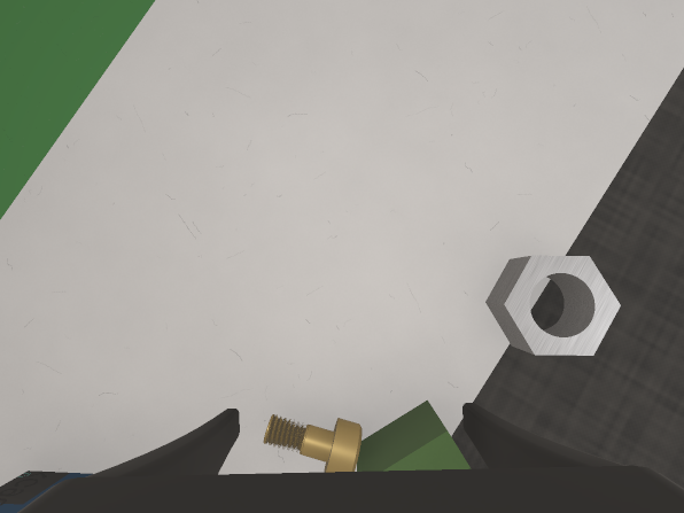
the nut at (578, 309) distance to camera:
15 centimeters
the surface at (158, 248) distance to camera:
17 centimeters
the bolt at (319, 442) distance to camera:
14 centimeters
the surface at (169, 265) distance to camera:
17 centimeters
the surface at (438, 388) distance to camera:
16 centimeters
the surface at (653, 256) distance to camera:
16 centimeters
